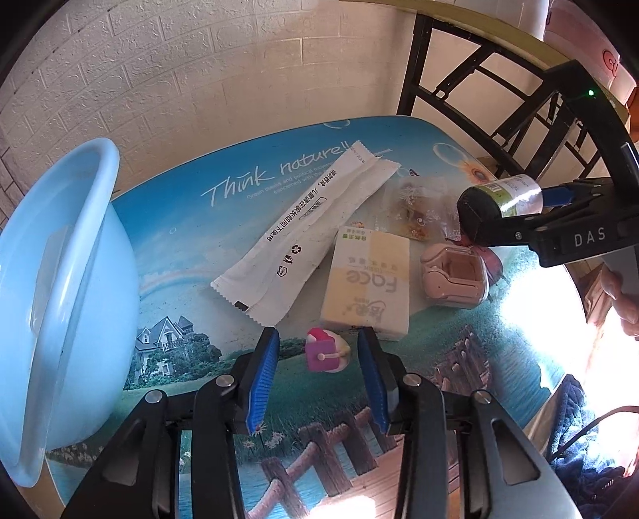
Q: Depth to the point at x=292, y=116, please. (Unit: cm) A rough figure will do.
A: About 56 cm
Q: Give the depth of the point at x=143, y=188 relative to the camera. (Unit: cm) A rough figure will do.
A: About 21 cm
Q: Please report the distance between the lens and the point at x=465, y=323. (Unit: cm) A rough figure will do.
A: About 14 cm
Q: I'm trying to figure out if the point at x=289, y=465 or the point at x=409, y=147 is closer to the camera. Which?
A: The point at x=289, y=465
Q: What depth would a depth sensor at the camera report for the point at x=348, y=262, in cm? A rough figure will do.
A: About 14 cm
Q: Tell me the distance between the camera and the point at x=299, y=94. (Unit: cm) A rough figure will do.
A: About 51 cm
